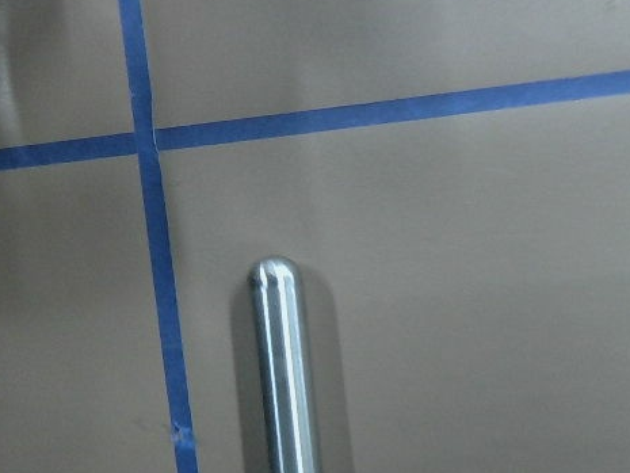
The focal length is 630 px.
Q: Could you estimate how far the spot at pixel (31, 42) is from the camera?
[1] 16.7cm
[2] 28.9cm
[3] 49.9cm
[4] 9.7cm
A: 2
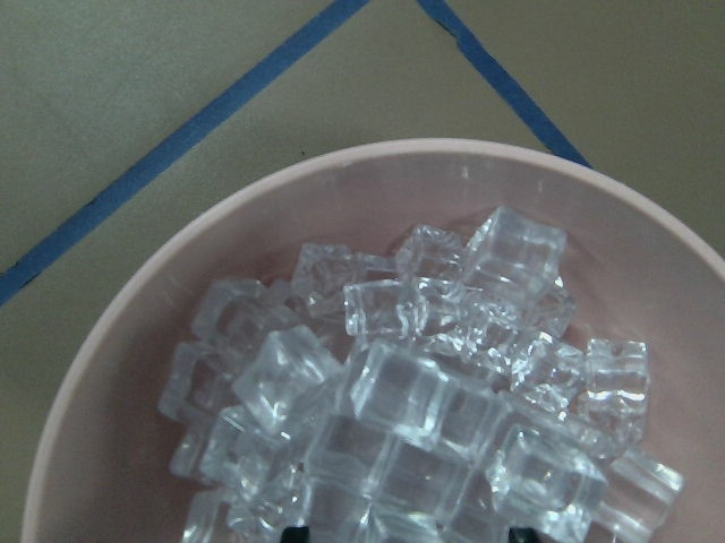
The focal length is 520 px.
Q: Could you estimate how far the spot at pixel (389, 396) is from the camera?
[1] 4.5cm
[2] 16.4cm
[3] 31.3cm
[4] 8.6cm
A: 2
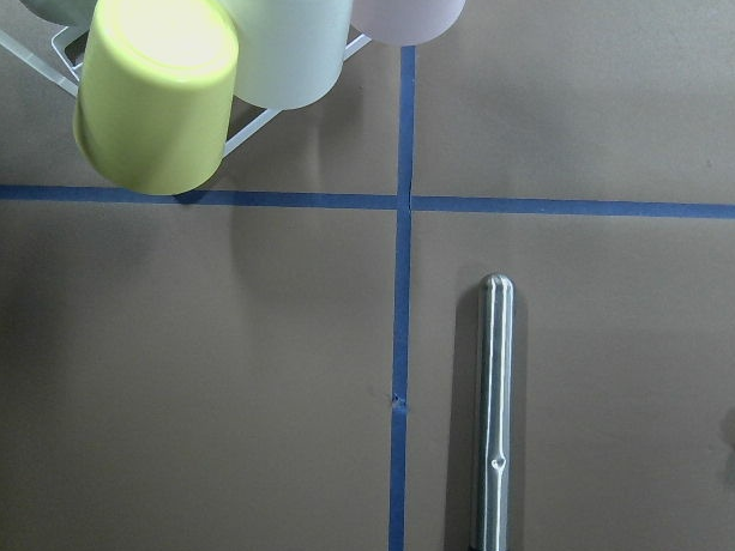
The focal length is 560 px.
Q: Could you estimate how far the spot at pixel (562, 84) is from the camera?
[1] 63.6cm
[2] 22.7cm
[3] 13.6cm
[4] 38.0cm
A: 4
